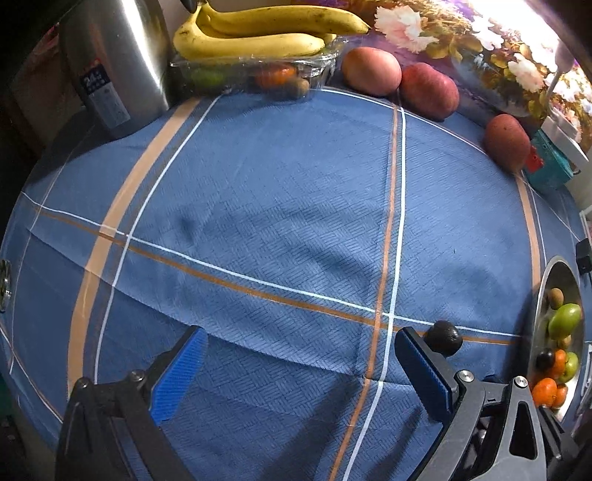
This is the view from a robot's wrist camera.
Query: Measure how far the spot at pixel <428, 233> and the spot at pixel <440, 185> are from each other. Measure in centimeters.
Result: 5.8 cm
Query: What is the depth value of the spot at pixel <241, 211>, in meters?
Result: 0.153 m
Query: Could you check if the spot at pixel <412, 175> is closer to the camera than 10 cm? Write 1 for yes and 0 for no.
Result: 0
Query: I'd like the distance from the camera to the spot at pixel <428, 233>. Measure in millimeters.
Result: 156 mm
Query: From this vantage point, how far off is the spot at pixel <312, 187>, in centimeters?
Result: 16.3 cm
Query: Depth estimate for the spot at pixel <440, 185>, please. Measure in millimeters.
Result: 172 mm
